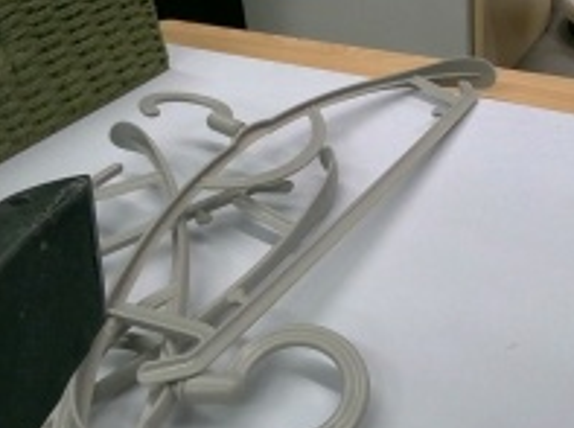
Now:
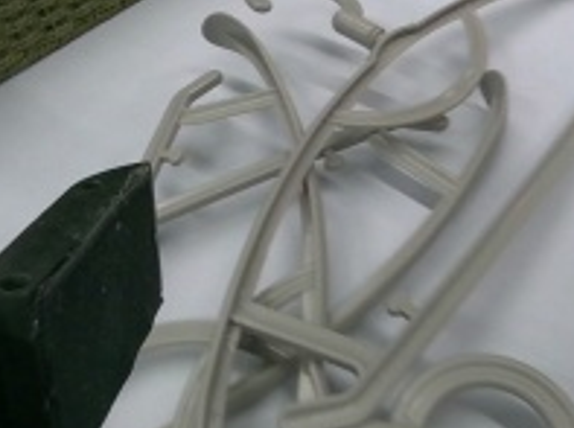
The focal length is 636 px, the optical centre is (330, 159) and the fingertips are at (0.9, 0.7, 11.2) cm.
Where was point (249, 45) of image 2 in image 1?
[143, 142]
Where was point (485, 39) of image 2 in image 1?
[324, 127]
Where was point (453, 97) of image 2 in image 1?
[294, 164]
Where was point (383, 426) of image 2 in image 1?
[216, 376]
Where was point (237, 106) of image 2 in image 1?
[133, 184]
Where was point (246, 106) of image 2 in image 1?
[139, 183]
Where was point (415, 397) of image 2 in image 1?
[242, 356]
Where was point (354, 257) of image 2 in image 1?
[215, 282]
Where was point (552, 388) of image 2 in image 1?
[345, 345]
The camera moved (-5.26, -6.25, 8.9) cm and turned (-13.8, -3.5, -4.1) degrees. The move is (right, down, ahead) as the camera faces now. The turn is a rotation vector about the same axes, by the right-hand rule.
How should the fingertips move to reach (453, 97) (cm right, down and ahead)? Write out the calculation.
Same point in image 1: (294, 164)
Lens distortion: small
With the camera's turn undone = (294, 164) rotated by (13.8, 3.5, 4.1) degrees = (338, 7)
Disparity in x = 338 − 453 = -115 px
Pixels from centre = 338 − 330 = 8 px
Depth = (focal length × move right − pixels from centre × move ahead) / disparity = (636 × (-5.26) − 8 × 8.9) / (-115) = (-3345.36 − 71.2) / (-115) = -3416.56 / (-115) = 29.7 cm
Right of the camera = (x − centre x) × depth / focal length = (453 − 330) × 29.7 / 636 = 5.7 cm
Down from the camera = (y − centre y) × depth / focal length = (97 − 159) × 29.7 / 636 = -2.9 cm
Offset = (right, down, depth) − fingertips = (5.7, -2.9, 29.7) − (0.9, 0.7, 11.2) = (4.8, -3.6, 18.5) cm
Would the fingertips close on that exact spot? no
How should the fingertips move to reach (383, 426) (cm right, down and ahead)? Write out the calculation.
Same point in image 1: (216, 376)
Lens distortion: small
With the camera's turn undone = (216, 376) rotated by (13.8, 3.5, 4.1) degrees = (251, 207)
Disparity in y = 207 − 426 = -219 px
Pixels from centre = 207 − 159 = 48 px
Depth = (focal length × move down − pixels from centre × move ahead) / disparity = (636 × (-6.25) − 48 × 8.9) / (-219) = (-3975 − 427.2) / (-219) = -4402.2 / (-219) = 20.1 cm
Right of the camera = (x − centre x) × depth / focal length = (383 − 330) × 20.1 / 636 = 1.7 cm
Down from the camera = (y − centre y) × depth / focal length = (426 − 159) × 20.1 / 636 = 8.4 cm
Offset = (right, down, depth) − fingertips = (1.7, 8.4, 20.1) − (0.9, 0.7, 11.2) = (0.8, 7.7, 8.9) cm
Would the fingertips close on that exact spot? no
